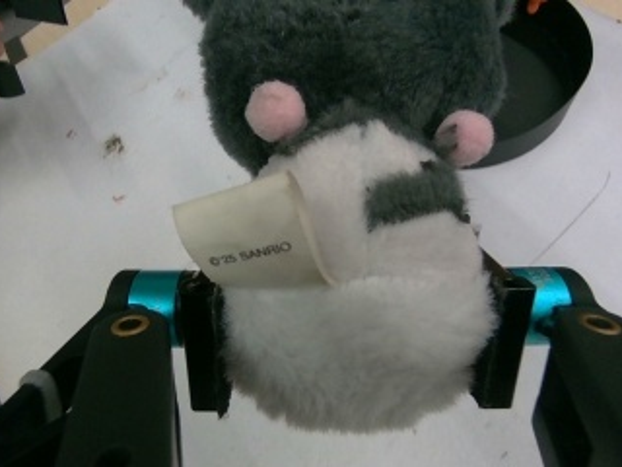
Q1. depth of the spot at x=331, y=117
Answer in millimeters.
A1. 78 mm

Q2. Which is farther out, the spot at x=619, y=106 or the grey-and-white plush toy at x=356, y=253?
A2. The spot at x=619, y=106

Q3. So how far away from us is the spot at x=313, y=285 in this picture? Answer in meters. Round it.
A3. 0.07 m

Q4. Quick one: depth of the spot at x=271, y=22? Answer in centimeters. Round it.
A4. 8 cm

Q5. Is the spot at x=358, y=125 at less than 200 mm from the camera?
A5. Yep

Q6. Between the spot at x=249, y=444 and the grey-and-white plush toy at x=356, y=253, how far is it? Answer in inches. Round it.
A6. 8 in

